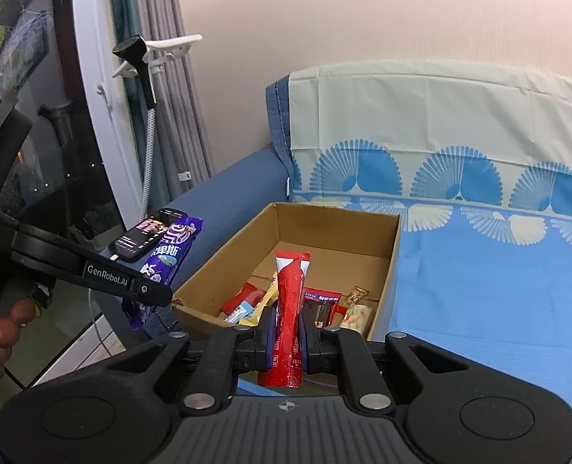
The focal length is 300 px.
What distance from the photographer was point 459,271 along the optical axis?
1.801 ft

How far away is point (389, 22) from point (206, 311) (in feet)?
3.098

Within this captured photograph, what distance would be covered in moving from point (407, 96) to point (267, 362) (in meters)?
0.808

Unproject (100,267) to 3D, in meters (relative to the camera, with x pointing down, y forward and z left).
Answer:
(0.021, 0.159, 0.115)

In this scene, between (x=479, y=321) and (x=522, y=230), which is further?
(x=522, y=230)

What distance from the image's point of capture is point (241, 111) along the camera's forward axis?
111.2cm

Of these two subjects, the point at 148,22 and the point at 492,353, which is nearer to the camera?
the point at 492,353

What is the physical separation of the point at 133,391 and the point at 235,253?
1.612 ft

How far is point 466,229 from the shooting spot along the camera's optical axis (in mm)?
664

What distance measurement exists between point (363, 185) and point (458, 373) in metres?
0.812

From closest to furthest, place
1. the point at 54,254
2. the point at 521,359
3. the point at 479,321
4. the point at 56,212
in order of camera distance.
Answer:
the point at 54,254, the point at 521,359, the point at 479,321, the point at 56,212

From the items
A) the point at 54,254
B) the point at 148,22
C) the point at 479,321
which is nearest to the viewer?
the point at 54,254

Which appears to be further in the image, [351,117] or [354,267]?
[351,117]

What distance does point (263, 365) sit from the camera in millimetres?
92

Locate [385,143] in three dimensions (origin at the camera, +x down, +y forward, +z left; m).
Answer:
(-0.247, 0.769, -0.273)

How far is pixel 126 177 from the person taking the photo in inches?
45.52

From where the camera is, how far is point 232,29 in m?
0.939

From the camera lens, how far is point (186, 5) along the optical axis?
94.1cm

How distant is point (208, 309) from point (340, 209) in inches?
12.41

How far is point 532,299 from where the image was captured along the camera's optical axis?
428 millimetres

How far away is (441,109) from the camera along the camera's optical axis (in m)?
0.673

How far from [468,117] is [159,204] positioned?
1.056m

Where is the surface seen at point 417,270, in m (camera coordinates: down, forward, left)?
(0.078, 0.581, -0.276)
